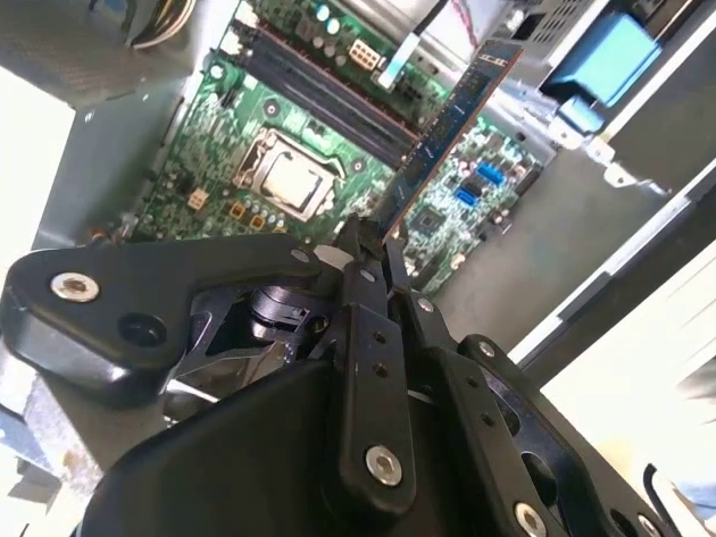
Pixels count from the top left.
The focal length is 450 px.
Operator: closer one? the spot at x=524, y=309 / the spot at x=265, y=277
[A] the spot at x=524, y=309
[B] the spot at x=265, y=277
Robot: [B]
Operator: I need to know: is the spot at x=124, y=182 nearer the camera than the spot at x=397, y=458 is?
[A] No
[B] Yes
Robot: [A]
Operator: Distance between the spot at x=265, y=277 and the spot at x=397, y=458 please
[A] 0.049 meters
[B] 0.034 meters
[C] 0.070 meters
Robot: [A]
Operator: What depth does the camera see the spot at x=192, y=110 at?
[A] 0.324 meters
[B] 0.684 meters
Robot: [A]
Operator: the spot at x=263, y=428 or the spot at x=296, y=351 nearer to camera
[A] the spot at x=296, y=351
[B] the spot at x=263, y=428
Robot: [B]
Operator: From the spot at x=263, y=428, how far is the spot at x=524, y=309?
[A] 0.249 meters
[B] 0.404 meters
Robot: [A]
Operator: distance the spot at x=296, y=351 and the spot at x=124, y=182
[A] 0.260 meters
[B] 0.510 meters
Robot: [A]
